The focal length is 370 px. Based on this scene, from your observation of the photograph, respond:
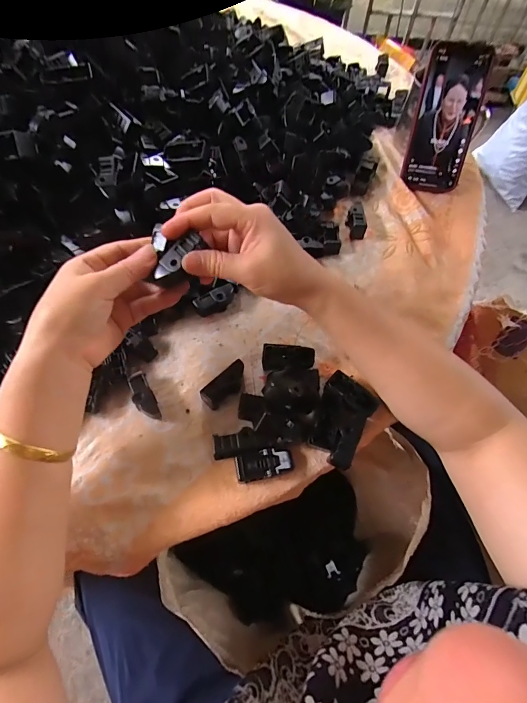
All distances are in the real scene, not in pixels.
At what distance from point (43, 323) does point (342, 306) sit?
218mm

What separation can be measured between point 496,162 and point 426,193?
104.2cm

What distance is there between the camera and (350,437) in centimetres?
31.3

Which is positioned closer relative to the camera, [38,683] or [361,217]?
[38,683]

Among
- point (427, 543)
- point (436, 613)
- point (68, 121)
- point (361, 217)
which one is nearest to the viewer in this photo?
point (436, 613)

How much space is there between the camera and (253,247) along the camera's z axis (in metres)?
0.281

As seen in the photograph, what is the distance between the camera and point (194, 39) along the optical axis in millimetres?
473

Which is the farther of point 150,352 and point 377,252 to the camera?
point 377,252

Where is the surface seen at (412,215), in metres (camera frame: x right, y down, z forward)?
(0.185, -0.168, 0.456)

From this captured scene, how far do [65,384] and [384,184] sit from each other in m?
0.452

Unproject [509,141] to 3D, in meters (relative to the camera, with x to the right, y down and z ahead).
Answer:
(0.788, -0.672, 1.176)

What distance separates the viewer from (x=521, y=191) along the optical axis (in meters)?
1.210

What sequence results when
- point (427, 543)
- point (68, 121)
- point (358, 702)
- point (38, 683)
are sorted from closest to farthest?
point (38, 683) < point (358, 702) < point (68, 121) < point (427, 543)

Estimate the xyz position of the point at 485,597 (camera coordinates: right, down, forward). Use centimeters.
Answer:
(15.5, 17.2, 25.7)

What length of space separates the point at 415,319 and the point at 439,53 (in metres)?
0.304

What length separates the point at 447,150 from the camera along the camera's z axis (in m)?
0.457

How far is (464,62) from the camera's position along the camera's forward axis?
411 mm

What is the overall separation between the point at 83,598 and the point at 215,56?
73.3 centimetres

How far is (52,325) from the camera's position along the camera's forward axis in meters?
0.240

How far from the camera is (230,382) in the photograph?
1.114 ft

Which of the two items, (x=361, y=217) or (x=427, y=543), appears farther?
(x=427, y=543)

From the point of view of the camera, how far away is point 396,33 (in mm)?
1463

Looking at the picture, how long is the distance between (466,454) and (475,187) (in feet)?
1.178
